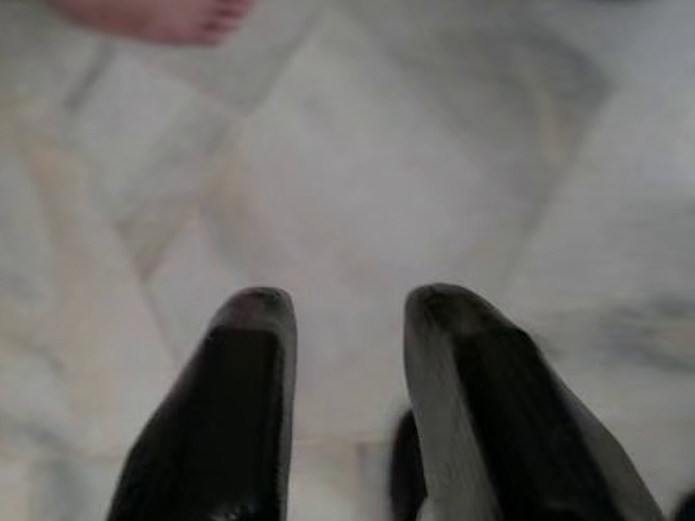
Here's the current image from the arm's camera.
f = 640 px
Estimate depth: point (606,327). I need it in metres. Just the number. 0.669
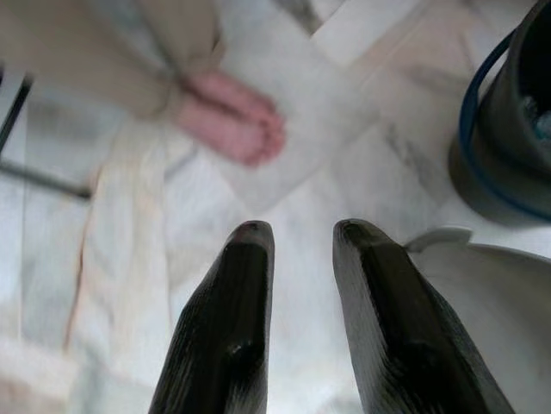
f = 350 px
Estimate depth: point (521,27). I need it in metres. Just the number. 0.387
